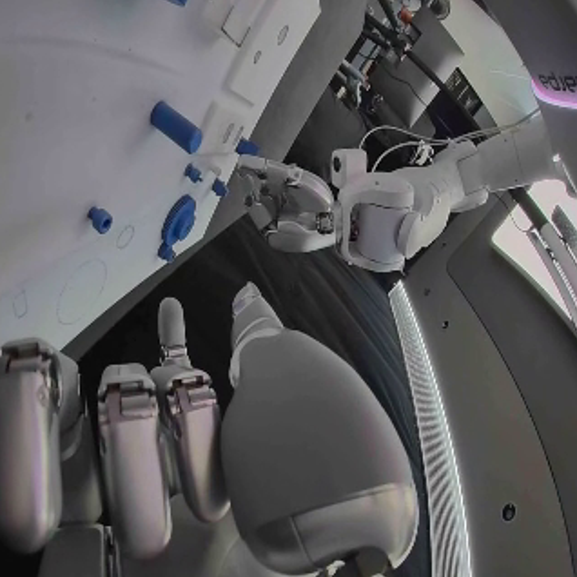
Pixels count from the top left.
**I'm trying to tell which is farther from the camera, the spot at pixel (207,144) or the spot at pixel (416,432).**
The spot at pixel (416,432)

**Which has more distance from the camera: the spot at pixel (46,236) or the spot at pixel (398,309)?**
The spot at pixel (398,309)

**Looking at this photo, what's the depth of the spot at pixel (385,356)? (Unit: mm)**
1779 millimeters

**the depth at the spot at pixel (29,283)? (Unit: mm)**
104 millimeters

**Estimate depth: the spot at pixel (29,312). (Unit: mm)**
111 millimeters

